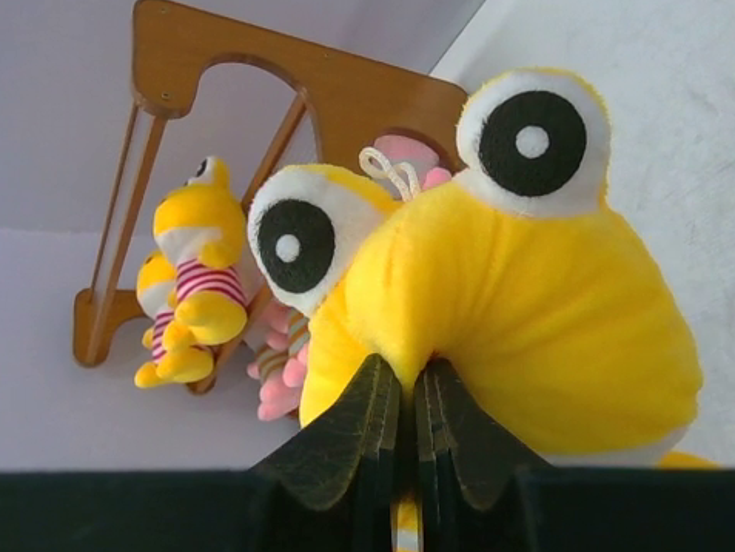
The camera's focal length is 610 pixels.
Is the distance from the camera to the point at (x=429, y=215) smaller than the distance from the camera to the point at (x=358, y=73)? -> Yes
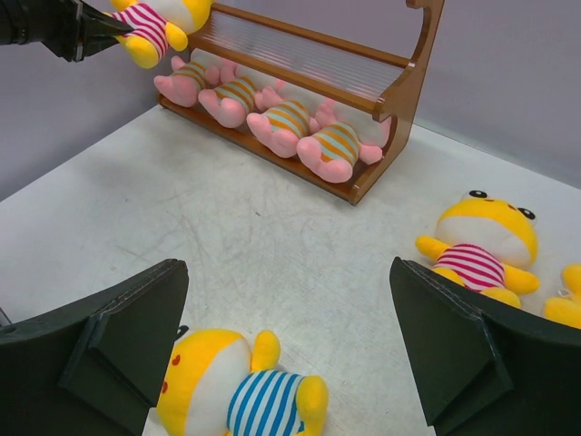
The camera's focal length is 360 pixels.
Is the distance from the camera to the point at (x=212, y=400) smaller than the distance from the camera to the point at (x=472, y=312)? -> No
